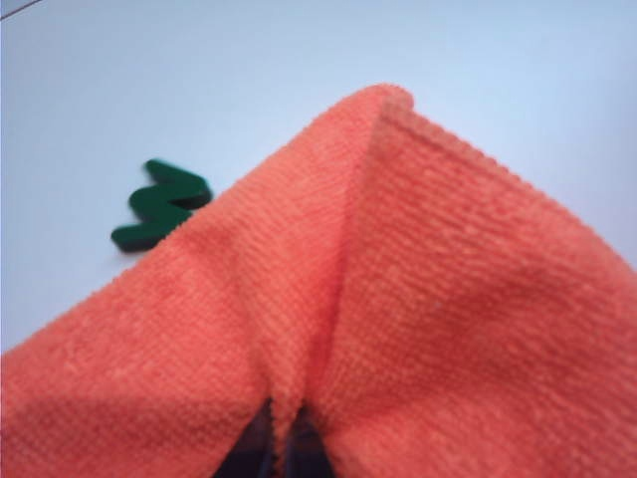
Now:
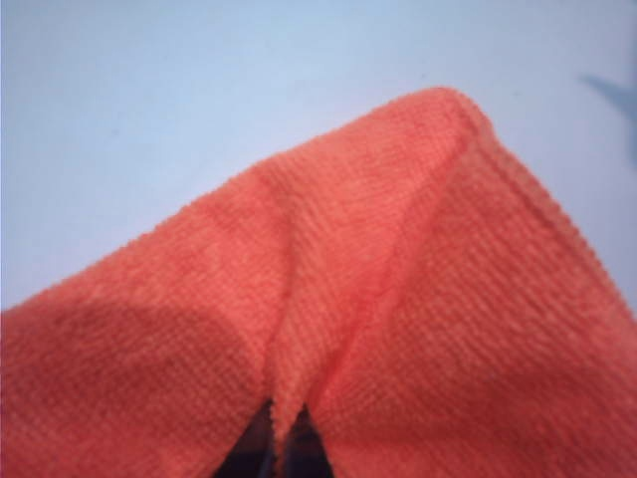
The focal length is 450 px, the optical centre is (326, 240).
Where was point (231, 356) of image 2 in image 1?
moved
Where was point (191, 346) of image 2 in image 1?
moved
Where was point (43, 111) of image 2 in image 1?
out of view
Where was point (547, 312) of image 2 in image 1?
moved
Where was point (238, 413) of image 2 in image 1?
moved
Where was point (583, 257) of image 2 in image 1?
moved
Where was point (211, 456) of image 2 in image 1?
moved
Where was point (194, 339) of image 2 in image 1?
moved
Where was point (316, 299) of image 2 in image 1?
moved
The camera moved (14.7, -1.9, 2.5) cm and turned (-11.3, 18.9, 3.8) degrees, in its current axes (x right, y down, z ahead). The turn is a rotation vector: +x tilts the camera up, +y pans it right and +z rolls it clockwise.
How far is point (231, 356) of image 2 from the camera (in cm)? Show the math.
In image 1: it moved, so can't triangulate
Depth by eye ≈ 10.2 cm
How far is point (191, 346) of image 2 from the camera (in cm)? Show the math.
In image 1: it moved, so can't triangulate
Depth by eye ≈ 10.2 cm
